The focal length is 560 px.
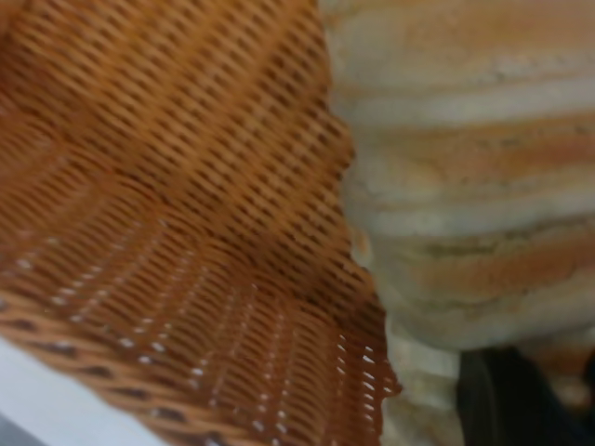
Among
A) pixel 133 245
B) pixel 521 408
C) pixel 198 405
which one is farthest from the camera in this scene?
pixel 133 245

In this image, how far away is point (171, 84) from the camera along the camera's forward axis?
0.769 ft

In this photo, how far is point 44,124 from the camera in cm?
23.7

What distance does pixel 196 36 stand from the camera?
0.756ft

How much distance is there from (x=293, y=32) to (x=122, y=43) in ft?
0.23

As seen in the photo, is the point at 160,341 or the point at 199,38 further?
the point at 199,38

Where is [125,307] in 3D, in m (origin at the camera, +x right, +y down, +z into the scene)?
(-0.056, 0.027, 0.192)

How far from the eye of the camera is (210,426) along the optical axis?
179mm

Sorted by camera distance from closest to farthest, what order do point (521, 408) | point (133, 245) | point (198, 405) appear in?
point (521, 408) → point (198, 405) → point (133, 245)

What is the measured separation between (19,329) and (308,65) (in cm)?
14.4

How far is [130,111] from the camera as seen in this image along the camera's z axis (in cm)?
23.8

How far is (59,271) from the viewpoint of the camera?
18.5cm

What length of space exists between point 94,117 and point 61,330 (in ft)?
0.34

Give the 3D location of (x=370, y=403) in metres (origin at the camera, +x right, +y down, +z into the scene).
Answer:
(0.031, 0.071, 0.229)

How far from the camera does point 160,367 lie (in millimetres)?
181

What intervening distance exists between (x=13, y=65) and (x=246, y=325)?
0.467ft

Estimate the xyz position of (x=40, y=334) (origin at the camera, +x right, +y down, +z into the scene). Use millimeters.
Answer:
(-75, 32, 170)

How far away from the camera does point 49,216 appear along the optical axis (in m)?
0.20

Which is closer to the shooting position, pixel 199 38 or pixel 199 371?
pixel 199 371

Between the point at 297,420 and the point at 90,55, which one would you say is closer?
the point at 297,420

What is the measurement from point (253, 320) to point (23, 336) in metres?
0.09

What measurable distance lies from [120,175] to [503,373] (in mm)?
184

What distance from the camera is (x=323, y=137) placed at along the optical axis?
23.8 centimetres
